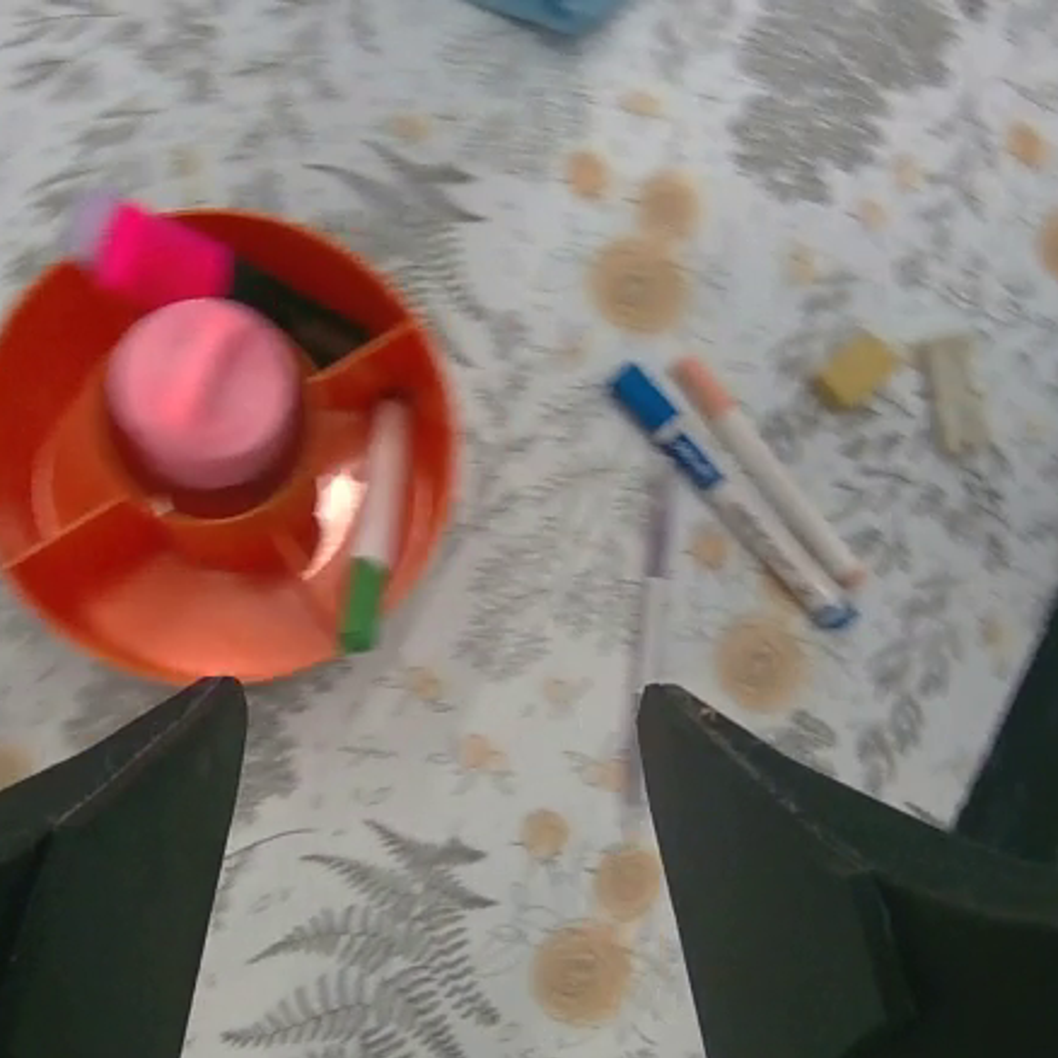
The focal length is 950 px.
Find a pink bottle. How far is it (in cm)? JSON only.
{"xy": [201, 375], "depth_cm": 22.5}
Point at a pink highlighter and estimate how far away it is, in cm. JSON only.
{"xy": [146, 259], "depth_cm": 26.2}
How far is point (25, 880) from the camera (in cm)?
7.5
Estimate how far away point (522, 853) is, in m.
0.379
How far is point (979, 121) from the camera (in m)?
0.449
